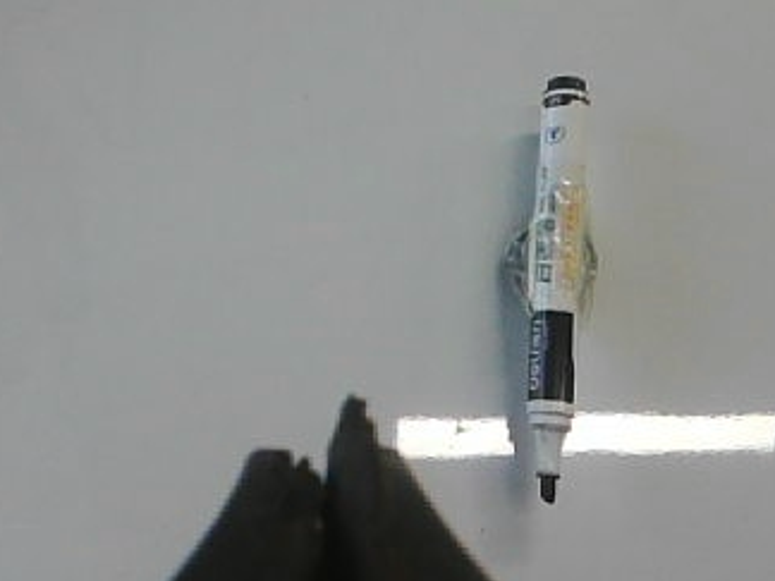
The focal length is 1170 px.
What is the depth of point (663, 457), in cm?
37.7
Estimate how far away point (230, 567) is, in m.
0.096
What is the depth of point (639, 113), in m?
0.403
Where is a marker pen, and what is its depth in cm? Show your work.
Pixel: (558, 268)
Edge pixels: (559, 77), (559, 476)
Size in pixels = 476 - 77 = 399 px
True size ~ 12.8 cm
Depth = focal length * true size / size in pixels = 1170 * 12.8 / 399 = 37.5 cm
